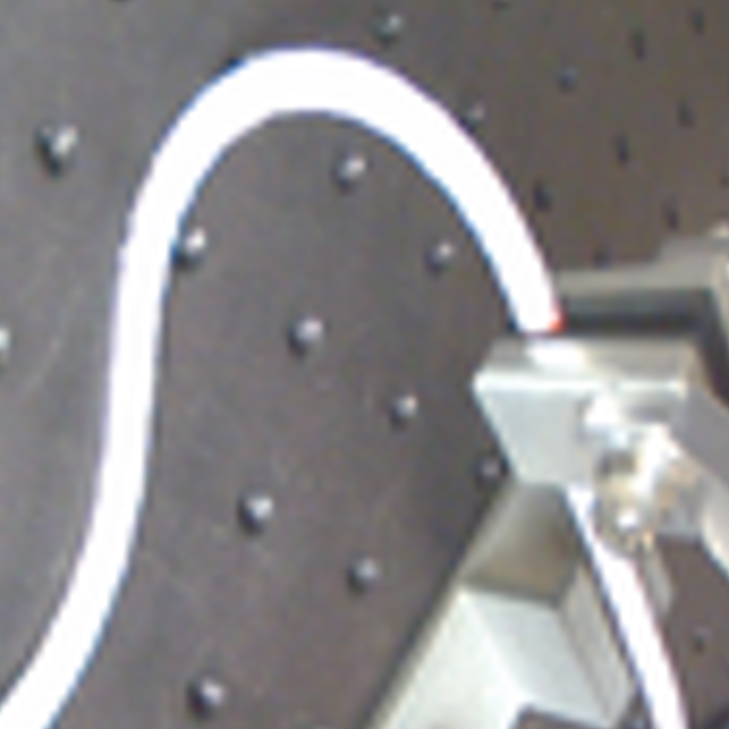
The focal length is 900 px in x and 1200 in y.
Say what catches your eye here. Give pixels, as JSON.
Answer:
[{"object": "cable", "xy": [156, 207]}]

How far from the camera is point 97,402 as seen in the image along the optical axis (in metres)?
0.13

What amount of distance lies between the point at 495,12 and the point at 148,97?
8.5 centimetres

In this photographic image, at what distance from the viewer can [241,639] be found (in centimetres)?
14.7

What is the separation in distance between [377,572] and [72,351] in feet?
0.22

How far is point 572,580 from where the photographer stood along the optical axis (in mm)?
159

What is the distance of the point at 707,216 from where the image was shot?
0.798ft

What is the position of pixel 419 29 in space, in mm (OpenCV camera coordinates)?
(11, -50, 175)

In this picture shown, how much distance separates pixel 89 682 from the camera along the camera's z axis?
13.0 cm

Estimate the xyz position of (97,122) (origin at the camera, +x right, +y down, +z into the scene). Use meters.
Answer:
(-0.041, -0.028, 0.133)

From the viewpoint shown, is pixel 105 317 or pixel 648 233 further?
pixel 648 233

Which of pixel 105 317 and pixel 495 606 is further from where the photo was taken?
pixel 495 606

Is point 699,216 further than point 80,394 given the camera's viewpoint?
Yes

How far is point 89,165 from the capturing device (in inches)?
5.19

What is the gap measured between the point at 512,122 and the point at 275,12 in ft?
0.20

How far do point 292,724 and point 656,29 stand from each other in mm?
166

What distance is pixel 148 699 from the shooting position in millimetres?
136

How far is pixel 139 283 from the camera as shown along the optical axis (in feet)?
0.41
